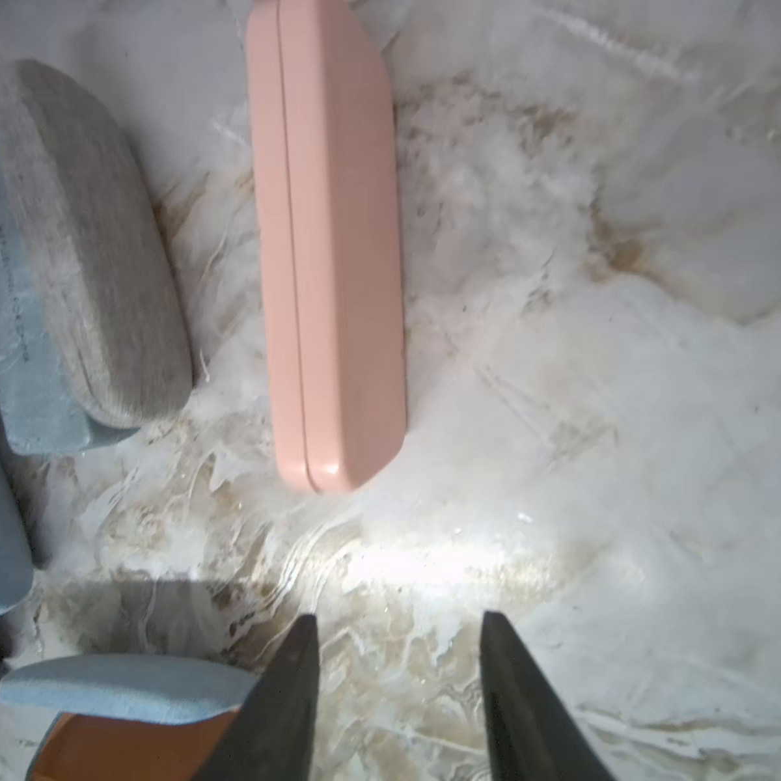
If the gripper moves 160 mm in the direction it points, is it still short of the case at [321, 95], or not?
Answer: no
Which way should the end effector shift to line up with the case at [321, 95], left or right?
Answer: left
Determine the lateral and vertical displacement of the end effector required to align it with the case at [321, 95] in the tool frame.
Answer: 27 mm to the left and 103 mm up
